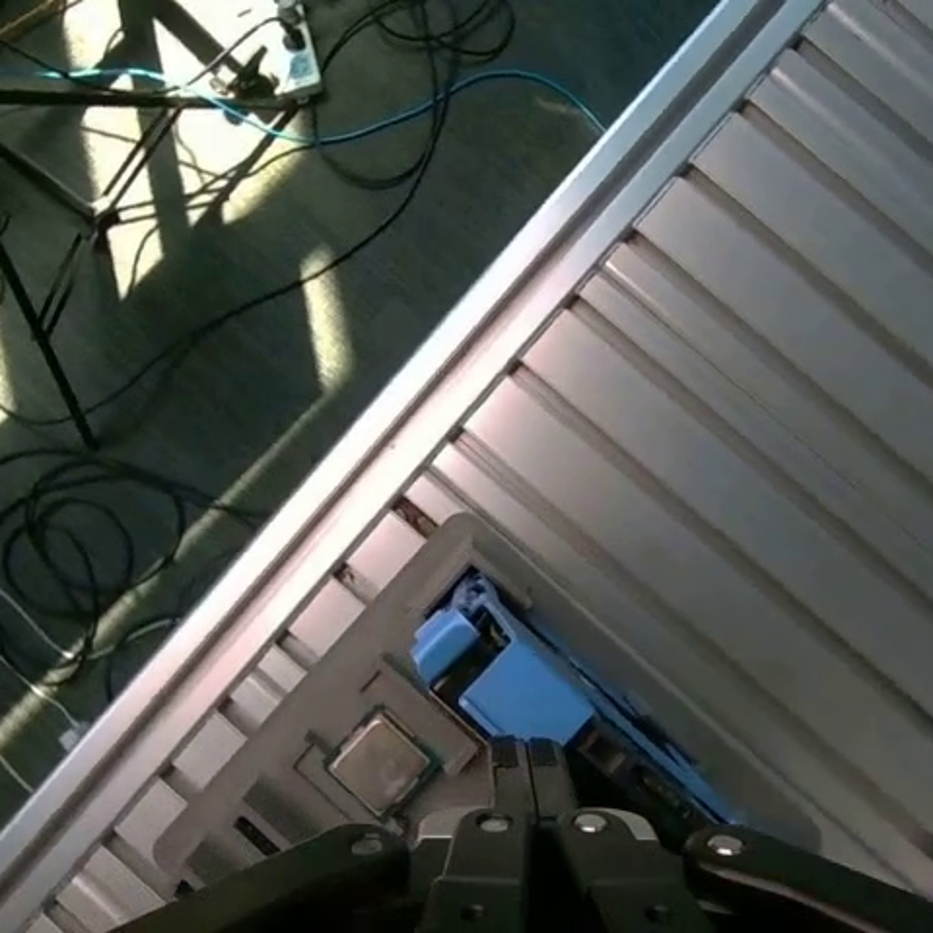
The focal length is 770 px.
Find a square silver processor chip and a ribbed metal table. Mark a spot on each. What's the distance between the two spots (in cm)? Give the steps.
Square silver processor chip: at (376, 764), depth ~ 32.2 cm
Ribbed metal table: at (867, 389), depth ~ 34.6 cm
Offset in the image plane ~ 27.2 cm
Depth offset = 34.6 - 32.2 = 2.4 cm
Distance = sqrt(offset in the image plane**2 + depth offset**2) = sqrt(27.2**2 + 2.4**2) = 27.3 cm
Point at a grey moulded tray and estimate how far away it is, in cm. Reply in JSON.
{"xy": [364, 659], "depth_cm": 33.2}
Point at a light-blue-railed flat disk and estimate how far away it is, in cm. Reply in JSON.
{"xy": [514, 689], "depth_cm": 18.4}
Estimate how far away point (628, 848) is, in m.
0.104
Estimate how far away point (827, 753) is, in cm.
34.1
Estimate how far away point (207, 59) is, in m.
1.188
